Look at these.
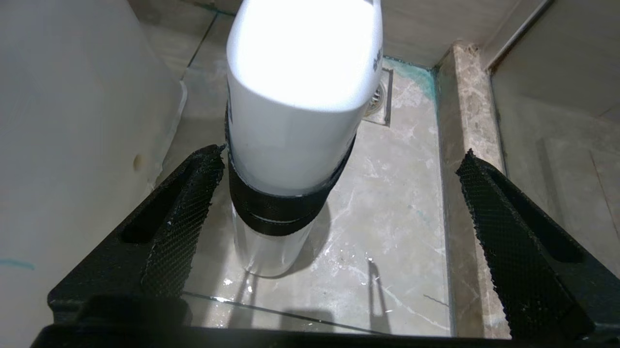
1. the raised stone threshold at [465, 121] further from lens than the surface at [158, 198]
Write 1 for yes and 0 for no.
1
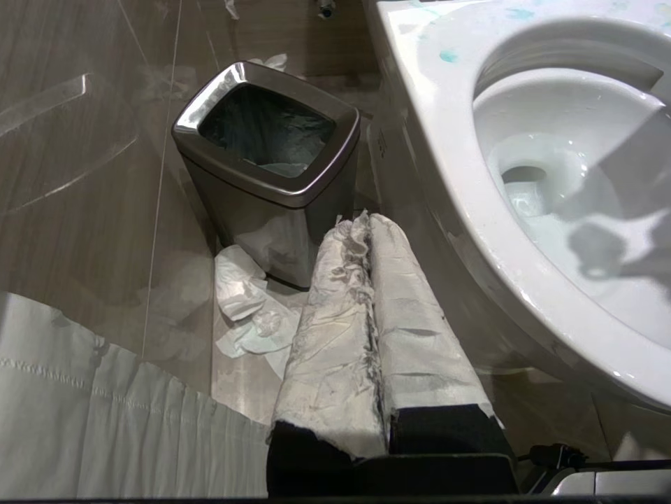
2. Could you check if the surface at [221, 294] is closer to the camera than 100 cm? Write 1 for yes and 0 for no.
1
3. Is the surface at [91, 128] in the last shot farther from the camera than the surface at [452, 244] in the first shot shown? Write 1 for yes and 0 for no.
1
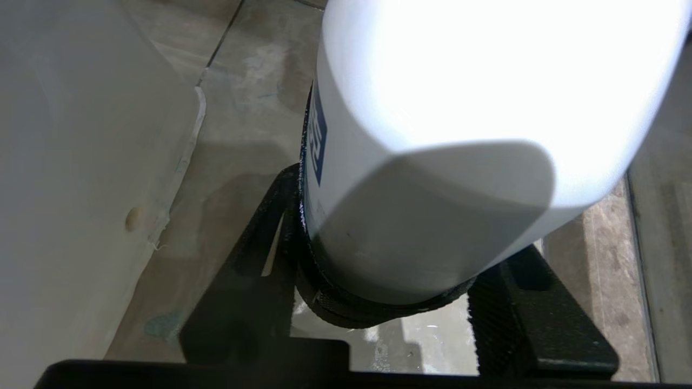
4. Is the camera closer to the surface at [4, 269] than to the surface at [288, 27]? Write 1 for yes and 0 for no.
1
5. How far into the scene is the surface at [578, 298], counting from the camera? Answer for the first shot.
6.5 cm
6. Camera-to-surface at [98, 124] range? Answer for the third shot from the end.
22.2 cm
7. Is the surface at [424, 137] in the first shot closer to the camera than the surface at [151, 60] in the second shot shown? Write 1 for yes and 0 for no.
1
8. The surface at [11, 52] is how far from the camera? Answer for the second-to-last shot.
32.0 cm
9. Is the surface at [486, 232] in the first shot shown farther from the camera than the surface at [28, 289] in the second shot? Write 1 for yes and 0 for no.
0
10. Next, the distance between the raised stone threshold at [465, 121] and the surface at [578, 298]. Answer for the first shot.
33.2 cm
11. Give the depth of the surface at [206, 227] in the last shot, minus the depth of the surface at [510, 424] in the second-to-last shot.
-45.4 cm
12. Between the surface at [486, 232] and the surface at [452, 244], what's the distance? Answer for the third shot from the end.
24.8 cm
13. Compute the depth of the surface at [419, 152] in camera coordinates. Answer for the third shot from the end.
38.6 cm
